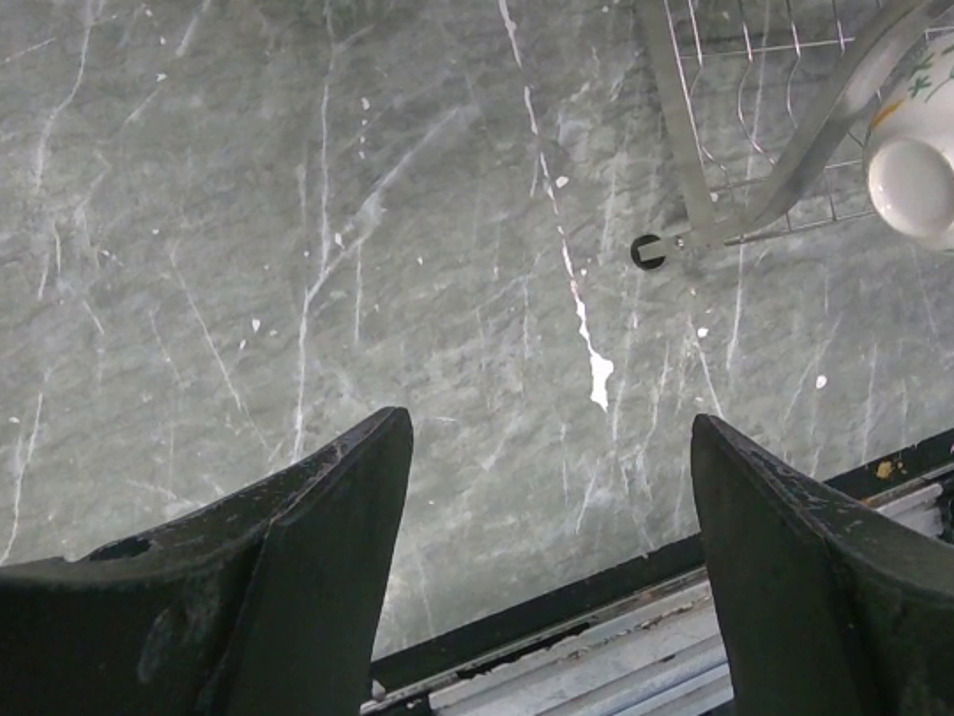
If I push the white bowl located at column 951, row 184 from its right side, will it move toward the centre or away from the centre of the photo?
Toward the centre.
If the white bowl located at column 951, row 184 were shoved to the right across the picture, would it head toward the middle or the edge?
The edge.
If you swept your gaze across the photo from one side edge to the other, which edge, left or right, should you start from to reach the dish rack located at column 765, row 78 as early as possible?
Right.
